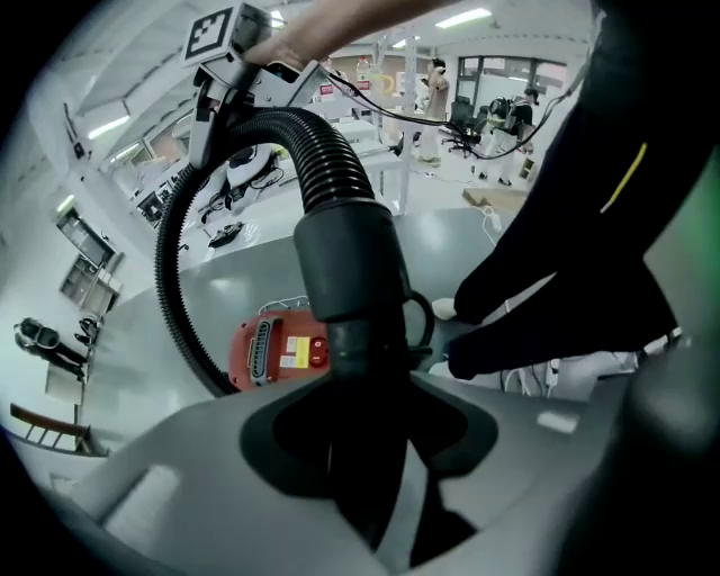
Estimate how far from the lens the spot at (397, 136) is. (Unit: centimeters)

I'd say 224.1cm.

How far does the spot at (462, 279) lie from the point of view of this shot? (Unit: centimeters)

84.1cm from the camera.

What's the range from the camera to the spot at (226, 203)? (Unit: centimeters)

Roughly 80.7cm.

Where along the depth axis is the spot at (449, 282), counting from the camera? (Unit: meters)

The camera is 0.834m from the spot at (449, 282).

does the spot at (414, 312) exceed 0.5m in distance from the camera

Yes

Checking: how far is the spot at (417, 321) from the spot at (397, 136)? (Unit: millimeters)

It comes to 3045mm.

